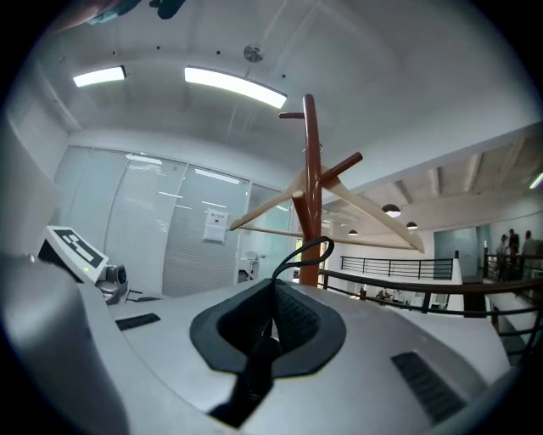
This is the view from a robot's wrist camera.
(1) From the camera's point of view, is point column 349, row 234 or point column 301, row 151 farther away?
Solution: Point column 349, row 234, it's more distant.
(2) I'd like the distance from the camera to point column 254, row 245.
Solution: Point column 254, row 245 sits about 345 centimeters away.
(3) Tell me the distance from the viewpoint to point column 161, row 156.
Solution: About 159 centimeters from the camera.
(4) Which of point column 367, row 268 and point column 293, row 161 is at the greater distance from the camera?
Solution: It's point column 367, row 268.
